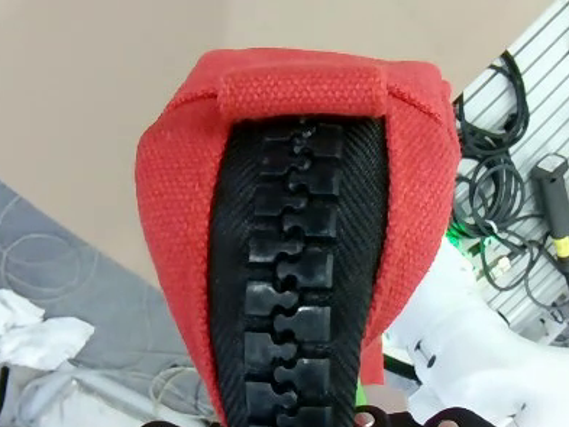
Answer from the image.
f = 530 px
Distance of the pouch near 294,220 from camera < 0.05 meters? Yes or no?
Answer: no
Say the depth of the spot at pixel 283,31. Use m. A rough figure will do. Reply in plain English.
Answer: From where the picture was taken, the spot at pixel 283,31 is about 0.38 meters away.
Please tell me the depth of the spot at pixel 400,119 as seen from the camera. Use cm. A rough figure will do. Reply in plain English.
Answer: The spot at pixel 400,119 appears at a camera distance of 9 centimeters.
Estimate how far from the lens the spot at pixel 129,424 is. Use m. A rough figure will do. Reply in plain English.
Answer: Along the camera's viewing axis, the spot at pixel 129,424 is 1.52 meters out.
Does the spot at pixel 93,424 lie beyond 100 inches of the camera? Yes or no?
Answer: no
